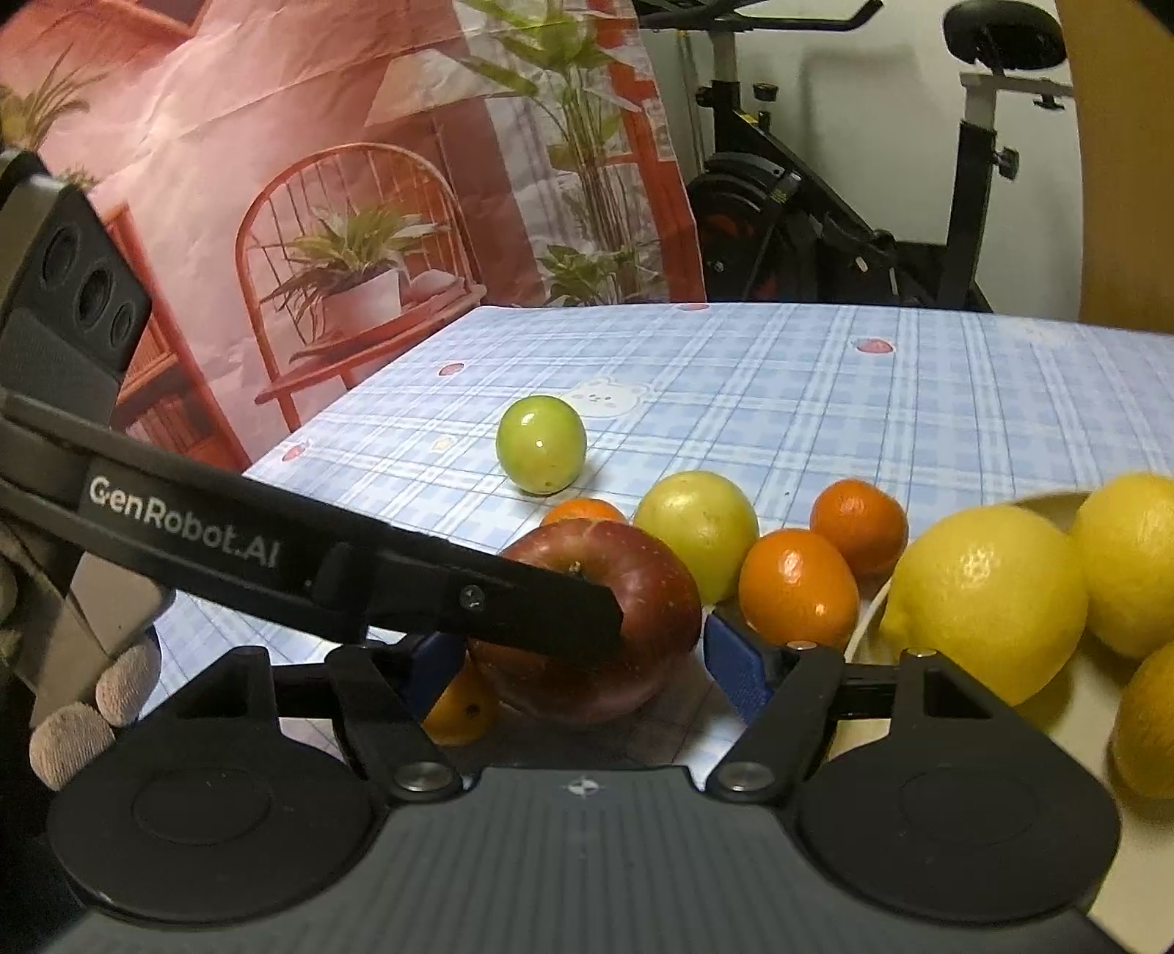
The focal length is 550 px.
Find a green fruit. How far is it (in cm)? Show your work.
Pixel: (540, 432)
Opposite edges: (536, 494), (545, 395)
Span in the image = √((545 - 536)² + (494 - 395)²) = 99 px
Real span ≈ 4.7 cm
Distance from the camera = focal length · real span / span in the image = 550 · 4.7 / 99 = 26.1 cm
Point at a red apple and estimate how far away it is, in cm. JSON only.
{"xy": [654, 588], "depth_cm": 13.3}
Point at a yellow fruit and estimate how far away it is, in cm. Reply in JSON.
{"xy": [988, 588], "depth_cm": 9.9}
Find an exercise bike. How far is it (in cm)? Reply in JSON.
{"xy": [776, 233], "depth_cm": 99.9}
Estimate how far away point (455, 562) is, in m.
0.101
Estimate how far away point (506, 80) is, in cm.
77.6
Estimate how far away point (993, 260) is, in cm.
80.2
